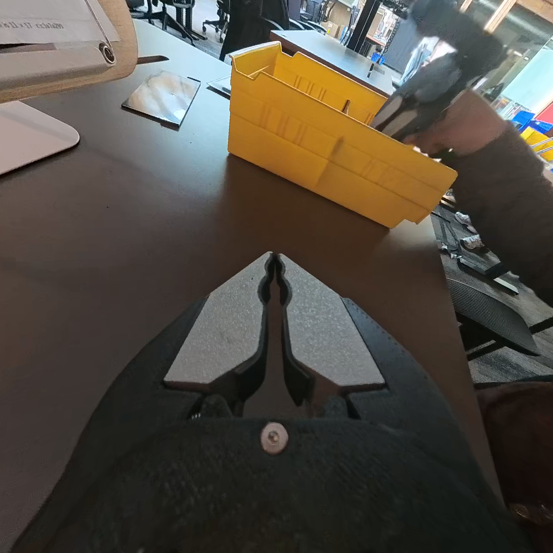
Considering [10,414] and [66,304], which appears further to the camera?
[66,304]

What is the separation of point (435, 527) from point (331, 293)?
70 mm

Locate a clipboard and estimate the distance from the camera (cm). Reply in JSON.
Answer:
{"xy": [60, 45], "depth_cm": 15.1}

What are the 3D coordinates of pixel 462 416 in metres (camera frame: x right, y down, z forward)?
(0.159, 0.120, 0.198)

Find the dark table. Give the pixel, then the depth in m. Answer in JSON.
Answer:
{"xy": [119, 239], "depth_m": 0.192}

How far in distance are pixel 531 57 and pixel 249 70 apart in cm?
740.6

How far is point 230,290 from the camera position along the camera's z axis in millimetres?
100

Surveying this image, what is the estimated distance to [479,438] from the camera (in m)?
0.19

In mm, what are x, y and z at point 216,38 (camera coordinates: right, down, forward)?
(-922, -3632, 3544)

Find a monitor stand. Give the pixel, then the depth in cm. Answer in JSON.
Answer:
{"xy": [30, 143], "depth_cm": 21.6}

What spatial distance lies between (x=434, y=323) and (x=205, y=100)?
49.0 centimetres

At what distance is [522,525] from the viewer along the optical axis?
0.686 ft

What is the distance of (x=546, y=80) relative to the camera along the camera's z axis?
3909 millimetres

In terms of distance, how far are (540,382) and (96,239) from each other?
0.52 m

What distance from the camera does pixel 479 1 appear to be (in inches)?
171.00

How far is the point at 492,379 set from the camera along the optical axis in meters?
1.27

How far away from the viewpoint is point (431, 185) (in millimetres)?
277

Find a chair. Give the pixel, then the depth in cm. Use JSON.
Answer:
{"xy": [490, 317], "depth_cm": 41.1}

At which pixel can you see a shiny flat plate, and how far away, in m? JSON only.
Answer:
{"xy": [163, 98], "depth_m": 0.353}

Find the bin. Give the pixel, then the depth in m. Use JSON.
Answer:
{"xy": [314, 149], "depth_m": 0.286}

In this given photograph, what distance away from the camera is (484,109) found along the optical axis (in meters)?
0.30

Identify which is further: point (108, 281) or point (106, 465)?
point (108, 281)

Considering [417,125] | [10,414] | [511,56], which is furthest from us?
[511,56]
